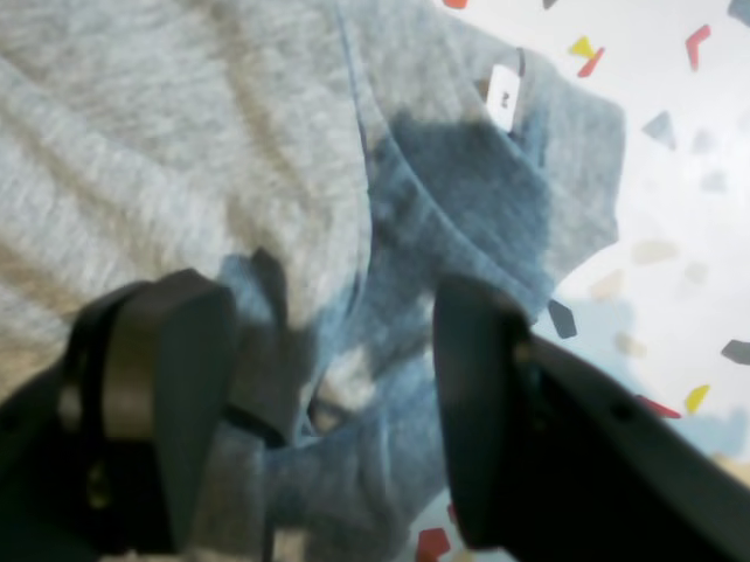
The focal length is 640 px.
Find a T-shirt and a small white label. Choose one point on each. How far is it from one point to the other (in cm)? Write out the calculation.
T-shirt: pixel (56, 148), depth ≈ 16.1 cm
Small white label: pixel (504, 97), depth ≈ 17.3 cm
Offset in the image plane ≈ 11.7 cm
Depth offset = 17.3 - 16.1 = 1.2 cm
Distance = sqrt(offset in the image plane^2 + depth offset^2) = sqrt(11.7^2 + 1.2^2) = 11.8 cm
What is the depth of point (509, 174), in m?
0.172
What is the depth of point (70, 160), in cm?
16.1
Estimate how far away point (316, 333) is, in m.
0.167
